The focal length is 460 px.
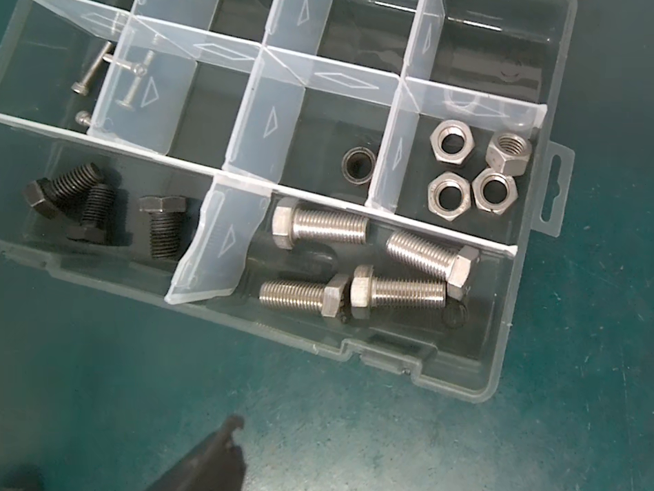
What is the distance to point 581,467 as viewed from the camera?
0.232 m

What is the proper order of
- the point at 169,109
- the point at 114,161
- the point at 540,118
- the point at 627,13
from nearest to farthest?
the point at 540,118 → the point at 627,13 → the point at 169,109 → the point at 114,161

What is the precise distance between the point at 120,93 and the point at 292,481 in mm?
214

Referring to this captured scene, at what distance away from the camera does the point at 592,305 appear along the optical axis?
0.234m

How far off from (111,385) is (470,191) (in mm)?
230

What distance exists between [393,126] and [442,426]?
154mm

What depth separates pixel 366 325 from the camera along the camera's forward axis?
268 millimetres

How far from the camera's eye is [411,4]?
10.83 inches

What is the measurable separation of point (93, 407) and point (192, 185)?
128 mm

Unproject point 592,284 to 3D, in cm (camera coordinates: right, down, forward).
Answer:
(14.6, 2.2, 23.5)

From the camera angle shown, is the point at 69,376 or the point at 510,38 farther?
the point at 69,376

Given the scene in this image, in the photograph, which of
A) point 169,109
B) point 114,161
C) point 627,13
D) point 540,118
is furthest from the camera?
point 114,161

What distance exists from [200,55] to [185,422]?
196mm

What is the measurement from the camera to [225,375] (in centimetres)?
30.1

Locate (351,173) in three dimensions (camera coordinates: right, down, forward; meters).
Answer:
(0.016, -0.040, 0.280)

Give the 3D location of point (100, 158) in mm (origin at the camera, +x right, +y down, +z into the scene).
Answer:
(-130, -53, 334)

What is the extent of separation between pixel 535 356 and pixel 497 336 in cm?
5.5

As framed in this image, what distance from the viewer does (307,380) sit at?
0.934ft

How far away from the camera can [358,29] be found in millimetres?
287

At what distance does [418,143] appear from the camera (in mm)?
269

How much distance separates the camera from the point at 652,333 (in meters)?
0.223

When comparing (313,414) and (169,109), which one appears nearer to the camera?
(313,414)

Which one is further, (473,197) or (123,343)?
(123,343)
